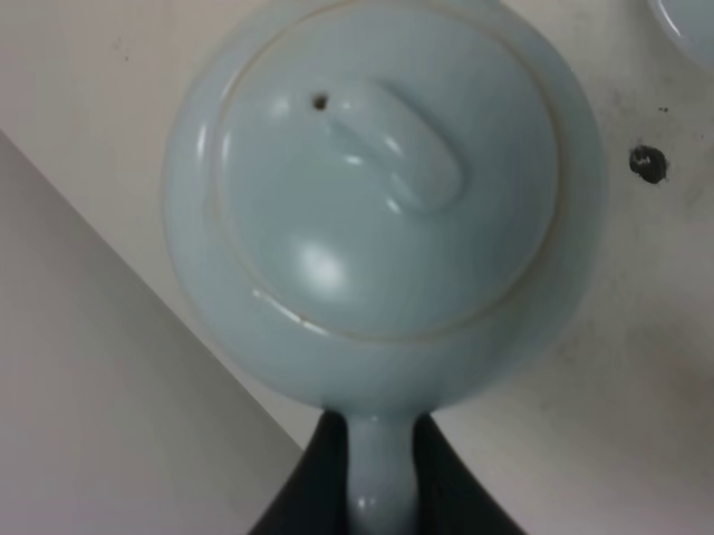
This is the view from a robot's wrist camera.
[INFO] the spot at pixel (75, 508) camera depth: 38 cm
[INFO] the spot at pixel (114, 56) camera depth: 33 cm
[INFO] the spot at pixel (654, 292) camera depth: 19 cm
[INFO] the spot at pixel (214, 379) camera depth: 44 cm
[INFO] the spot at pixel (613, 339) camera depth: 21 cm
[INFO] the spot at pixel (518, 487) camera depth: 27 cm
